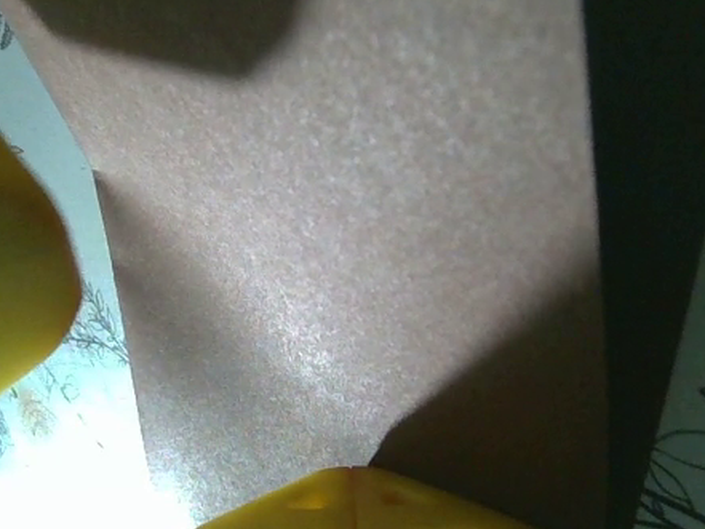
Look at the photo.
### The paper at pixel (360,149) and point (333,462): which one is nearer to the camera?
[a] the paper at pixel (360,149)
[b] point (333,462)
[a] the paper at pixel (360,149)

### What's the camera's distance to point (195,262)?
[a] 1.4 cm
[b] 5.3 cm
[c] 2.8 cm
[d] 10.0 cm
[d] 10.0 cm

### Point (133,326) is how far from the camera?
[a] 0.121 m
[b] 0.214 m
[a] 0.121 m

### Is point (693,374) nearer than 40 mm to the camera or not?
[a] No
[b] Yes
[a] No

